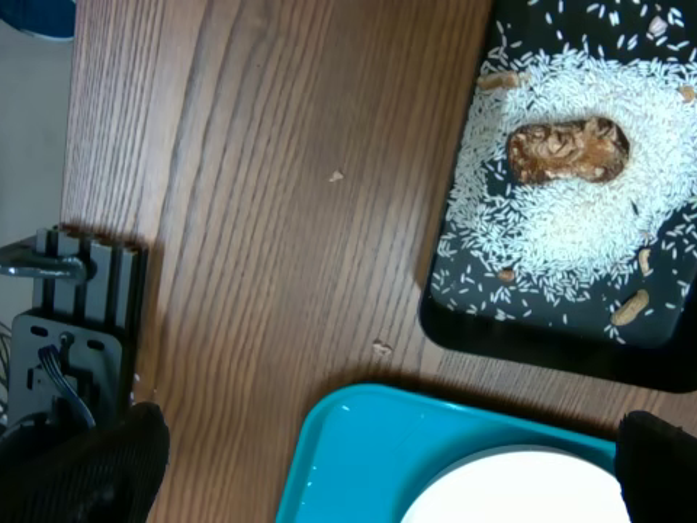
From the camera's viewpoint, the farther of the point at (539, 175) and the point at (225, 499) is the point at (225, 499).
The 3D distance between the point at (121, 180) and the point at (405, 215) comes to 0.181m.
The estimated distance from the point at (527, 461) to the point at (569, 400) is 0.052m.
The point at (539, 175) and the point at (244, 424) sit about 0.263m from each other.
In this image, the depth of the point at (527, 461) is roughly 0.319m.
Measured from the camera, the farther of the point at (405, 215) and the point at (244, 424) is the point at (244, 424).
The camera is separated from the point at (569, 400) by 0.317m.
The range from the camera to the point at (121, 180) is 0.310m.
